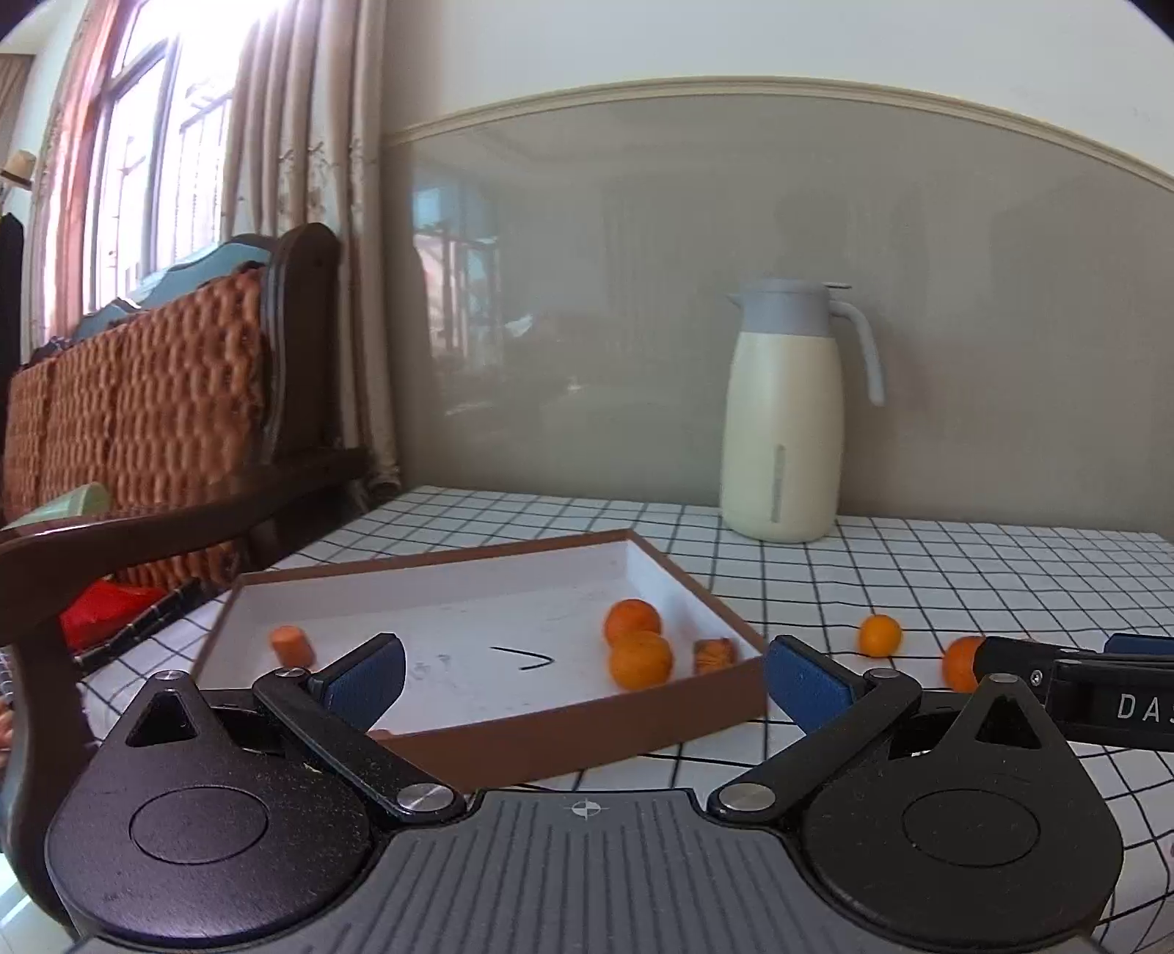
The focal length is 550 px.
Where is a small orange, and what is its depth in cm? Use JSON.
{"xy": [629, 614], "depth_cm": 35.6}
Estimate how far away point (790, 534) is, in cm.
54.1
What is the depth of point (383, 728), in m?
0.28
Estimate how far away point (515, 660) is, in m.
0.36
